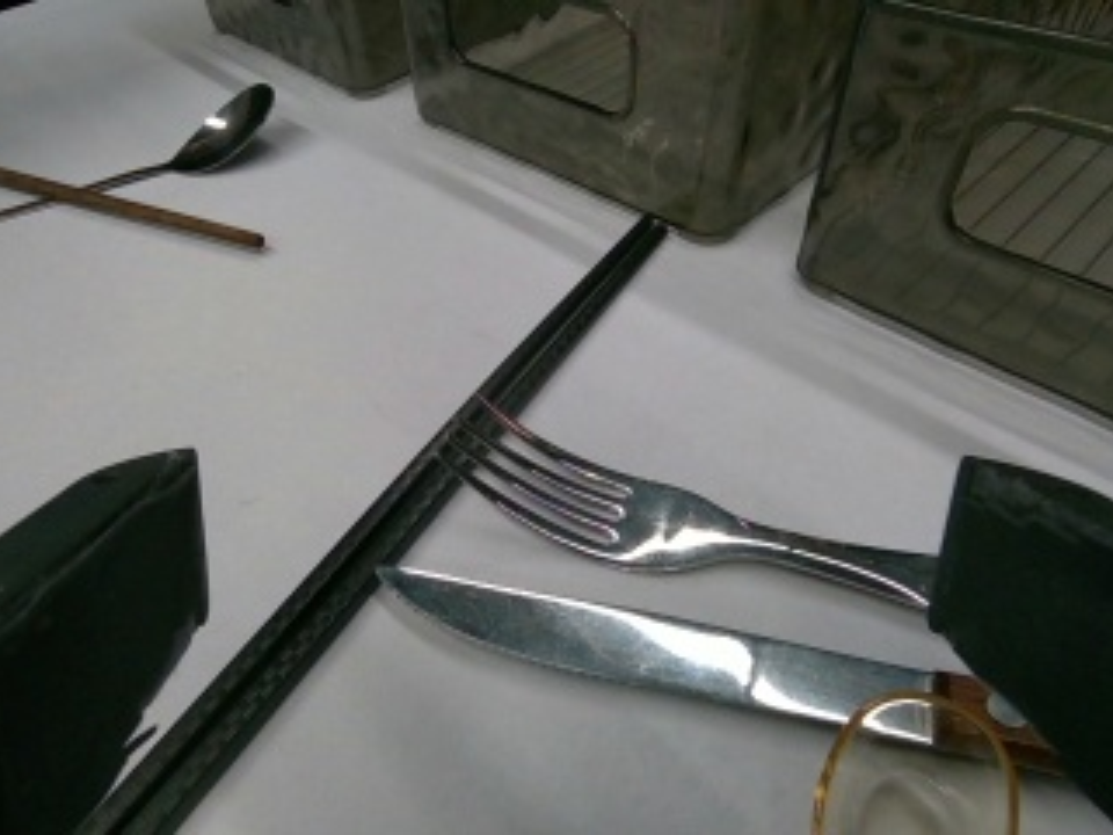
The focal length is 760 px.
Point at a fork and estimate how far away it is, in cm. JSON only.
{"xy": [627, 520], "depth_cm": 16.7}
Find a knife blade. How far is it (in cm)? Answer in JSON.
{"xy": [620, 645], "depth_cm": 14.6}
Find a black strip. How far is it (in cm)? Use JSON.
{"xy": [186, 763], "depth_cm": 14.2}
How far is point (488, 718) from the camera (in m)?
0.142
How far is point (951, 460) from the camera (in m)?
0.170
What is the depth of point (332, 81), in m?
0.339
